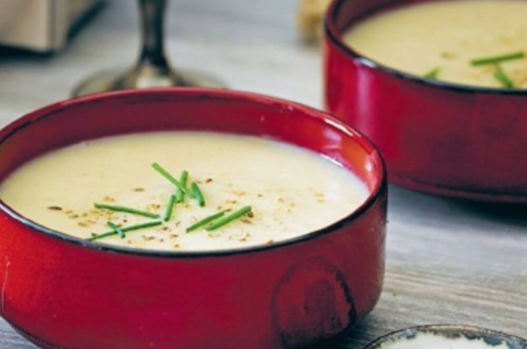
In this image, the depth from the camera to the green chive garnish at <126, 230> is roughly 64 cm.
